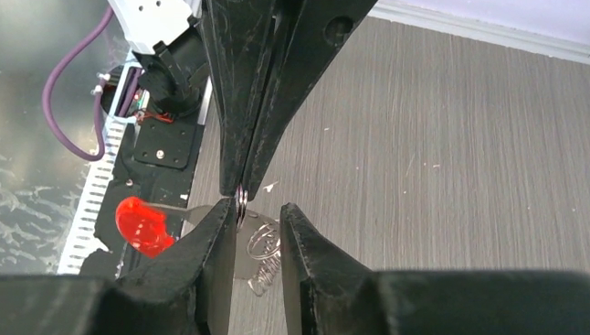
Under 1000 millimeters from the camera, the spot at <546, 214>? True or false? True.
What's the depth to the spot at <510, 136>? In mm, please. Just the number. 625
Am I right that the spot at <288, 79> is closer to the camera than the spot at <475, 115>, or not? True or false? True.
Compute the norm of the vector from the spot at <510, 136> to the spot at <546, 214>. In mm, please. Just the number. 123
